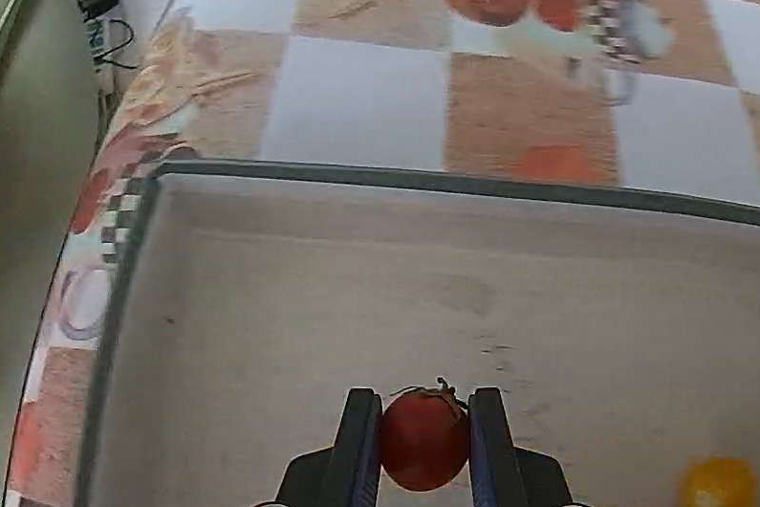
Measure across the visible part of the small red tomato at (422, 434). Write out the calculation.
Real size ≈ 2.2 cm
Endpoints: (409, 387), (437, 488)
Size in the image = √((437 - 409)² + (488 - 387)²) = 105 px
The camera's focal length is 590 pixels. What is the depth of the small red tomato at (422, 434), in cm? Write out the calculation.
Distance = focal length × real size / size in the image = 590 × 2.2 / 105 = 12.4 cm
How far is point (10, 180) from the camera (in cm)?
52.5
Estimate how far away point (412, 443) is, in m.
0.11
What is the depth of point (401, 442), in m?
0.11
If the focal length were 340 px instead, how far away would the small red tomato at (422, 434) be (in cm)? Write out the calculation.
Distance = focal length × real size / size in the image = 340 × 2.2 / 105 = 7.1 cm
